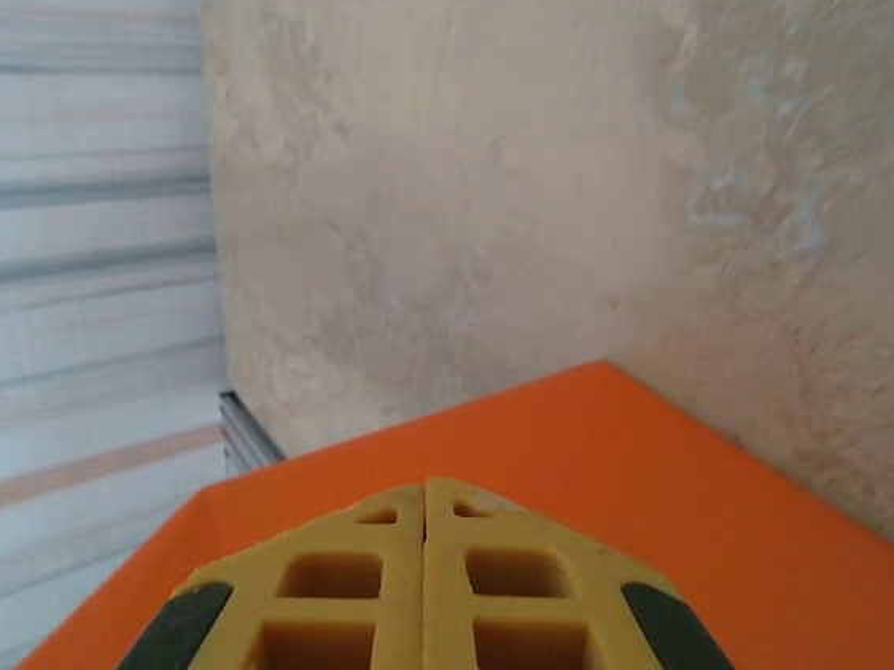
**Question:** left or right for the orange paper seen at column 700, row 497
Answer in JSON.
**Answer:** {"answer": "right"}

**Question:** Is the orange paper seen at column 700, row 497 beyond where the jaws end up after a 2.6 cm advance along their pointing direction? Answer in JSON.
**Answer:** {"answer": true}

